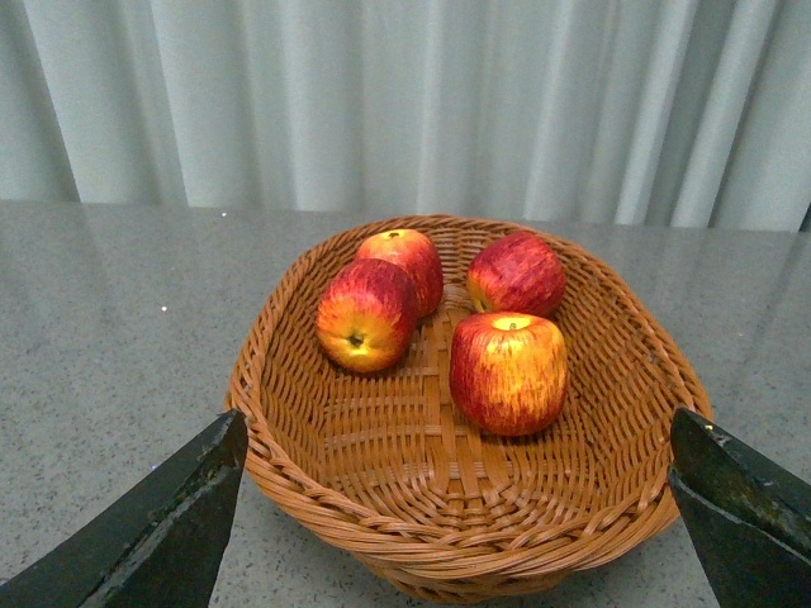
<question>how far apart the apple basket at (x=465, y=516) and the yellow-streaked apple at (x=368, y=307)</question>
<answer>13.2 centimetres</answer>
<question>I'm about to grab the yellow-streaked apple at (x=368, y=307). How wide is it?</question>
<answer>6.3 centimetres</answer>
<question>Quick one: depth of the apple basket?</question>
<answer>24.8 centimetres</answer>
